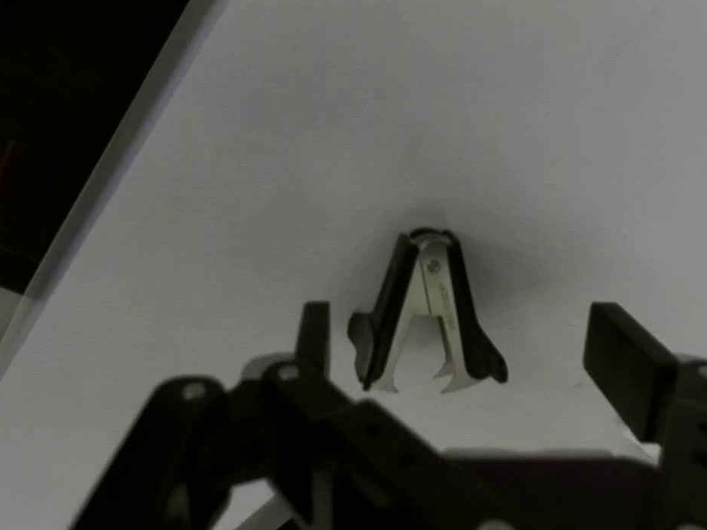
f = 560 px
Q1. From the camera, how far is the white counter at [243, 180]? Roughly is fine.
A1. 15 cm

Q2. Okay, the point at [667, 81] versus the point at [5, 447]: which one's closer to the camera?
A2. the point at [667, 81]

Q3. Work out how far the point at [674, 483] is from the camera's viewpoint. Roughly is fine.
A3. 8 cm

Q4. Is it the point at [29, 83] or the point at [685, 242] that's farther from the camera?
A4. the point at [29, 83]

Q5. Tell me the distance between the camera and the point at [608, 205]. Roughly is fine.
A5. 18 cm

